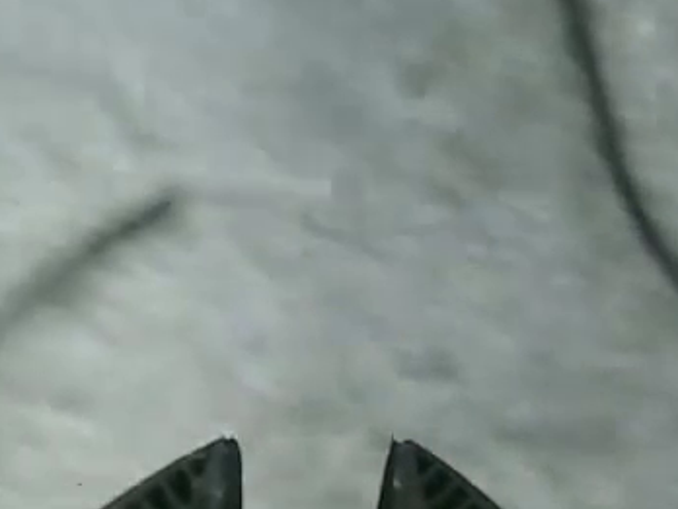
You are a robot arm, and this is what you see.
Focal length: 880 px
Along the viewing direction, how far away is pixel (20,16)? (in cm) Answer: 17.3 cm
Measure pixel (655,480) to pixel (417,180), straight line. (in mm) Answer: 79 mm
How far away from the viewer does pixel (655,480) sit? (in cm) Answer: 18.0 cm
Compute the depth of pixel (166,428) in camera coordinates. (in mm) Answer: 183 mm
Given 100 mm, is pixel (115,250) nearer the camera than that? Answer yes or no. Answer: no
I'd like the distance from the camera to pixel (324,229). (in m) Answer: 0.176 m
